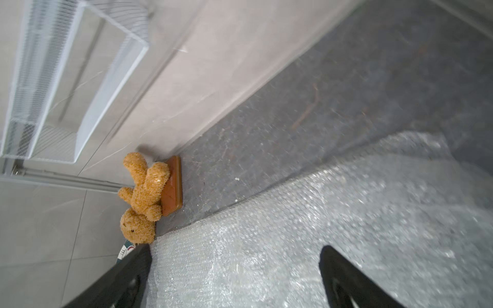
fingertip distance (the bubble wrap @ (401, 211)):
28.6 centimeters
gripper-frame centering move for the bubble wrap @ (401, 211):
right: 23.6 centimeters, down: 9.4 centimeters
